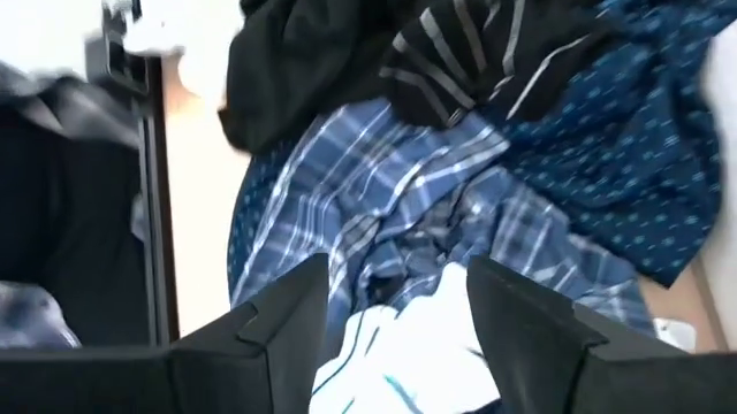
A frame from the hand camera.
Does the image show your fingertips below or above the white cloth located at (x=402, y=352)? above
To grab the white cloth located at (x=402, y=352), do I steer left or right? right
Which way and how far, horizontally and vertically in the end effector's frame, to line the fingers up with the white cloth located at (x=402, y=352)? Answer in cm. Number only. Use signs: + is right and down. [1.3, 10.6]
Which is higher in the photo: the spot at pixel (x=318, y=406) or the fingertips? the fingertips
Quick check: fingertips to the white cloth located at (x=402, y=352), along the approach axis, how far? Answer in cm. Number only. 8.6
